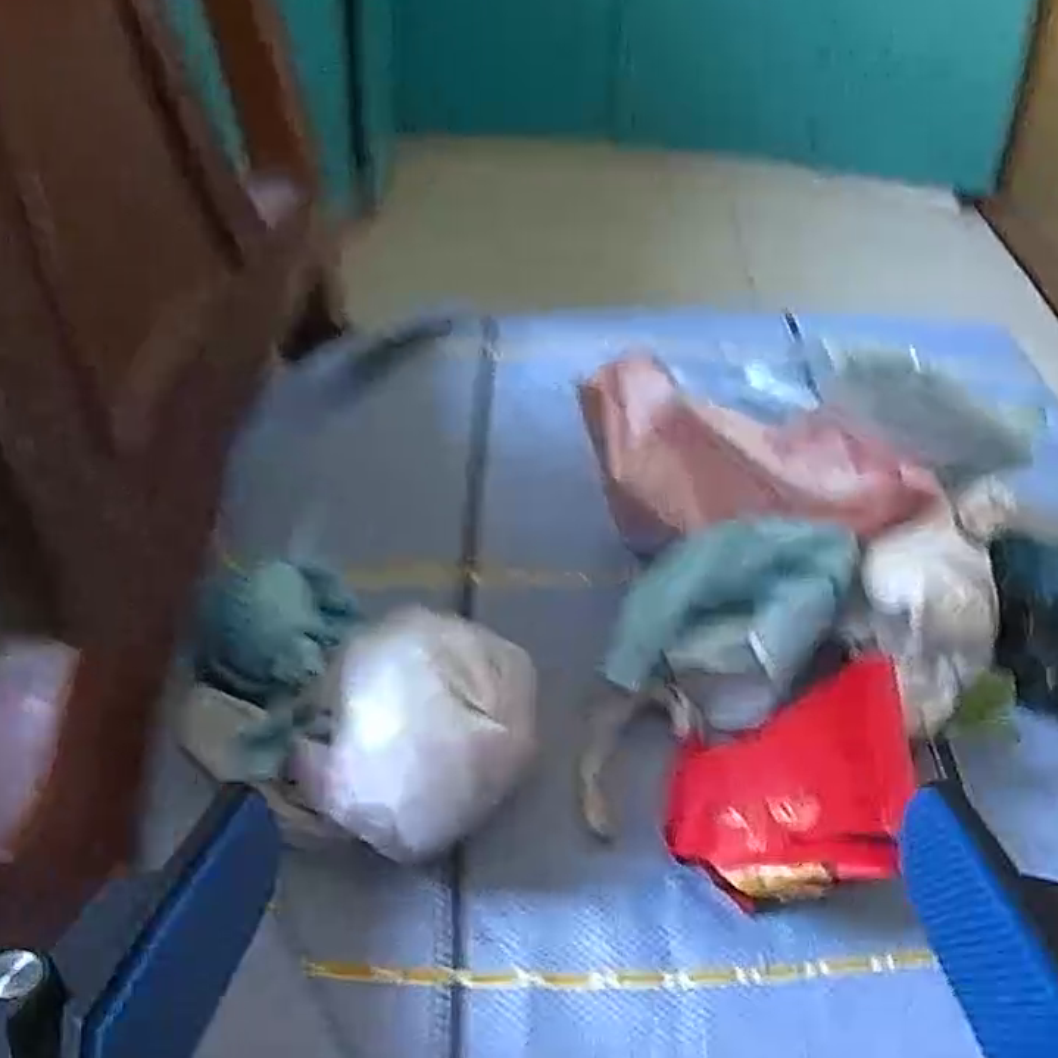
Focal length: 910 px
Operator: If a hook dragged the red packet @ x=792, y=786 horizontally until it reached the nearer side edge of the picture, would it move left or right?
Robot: right
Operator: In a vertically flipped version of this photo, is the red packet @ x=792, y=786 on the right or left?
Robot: right
